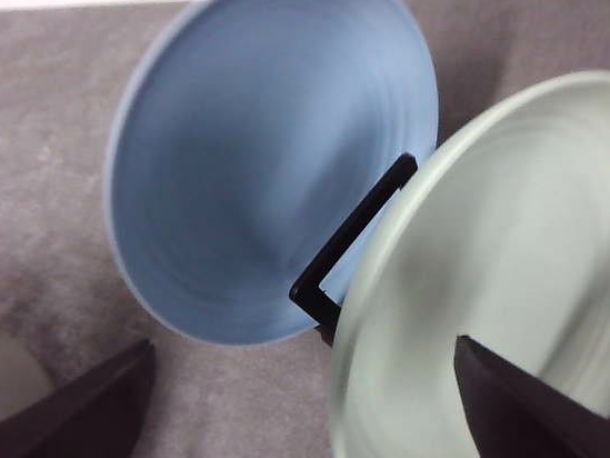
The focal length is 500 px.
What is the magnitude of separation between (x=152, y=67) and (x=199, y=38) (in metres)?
0.03

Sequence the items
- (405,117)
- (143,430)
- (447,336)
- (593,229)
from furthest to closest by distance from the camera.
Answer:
(143,430) → (405,117) → (593,229) → (447,336)

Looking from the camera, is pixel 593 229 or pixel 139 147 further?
pixel 593 229

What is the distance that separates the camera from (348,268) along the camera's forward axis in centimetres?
31.8

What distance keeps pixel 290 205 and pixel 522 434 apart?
212mm

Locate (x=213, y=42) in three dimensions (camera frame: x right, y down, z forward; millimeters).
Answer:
(-39, -80, 219)

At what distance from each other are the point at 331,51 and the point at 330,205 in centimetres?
9.0

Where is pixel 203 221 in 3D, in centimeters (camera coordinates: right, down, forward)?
(-5.2, -0.4, 25.6)

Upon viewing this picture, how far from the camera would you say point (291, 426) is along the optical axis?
31.6cm

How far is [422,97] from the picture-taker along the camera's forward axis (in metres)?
0.30

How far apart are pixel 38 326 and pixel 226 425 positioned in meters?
0.20

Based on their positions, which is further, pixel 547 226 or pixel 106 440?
pixel 547 226

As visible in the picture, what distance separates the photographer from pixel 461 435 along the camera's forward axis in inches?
8.93

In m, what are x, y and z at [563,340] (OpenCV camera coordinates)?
(0.126, 0.055, 0.246)

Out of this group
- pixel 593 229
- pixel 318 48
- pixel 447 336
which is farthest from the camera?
pixel 318 48

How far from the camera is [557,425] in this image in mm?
84

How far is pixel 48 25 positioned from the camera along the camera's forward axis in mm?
612

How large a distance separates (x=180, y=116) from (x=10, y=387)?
0.23 metres

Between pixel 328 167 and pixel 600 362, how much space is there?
175 millimetres

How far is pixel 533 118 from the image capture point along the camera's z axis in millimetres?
175

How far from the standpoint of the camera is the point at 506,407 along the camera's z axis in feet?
0.33

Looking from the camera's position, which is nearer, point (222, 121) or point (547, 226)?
point (547, 226)

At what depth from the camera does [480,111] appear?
14.39 inches
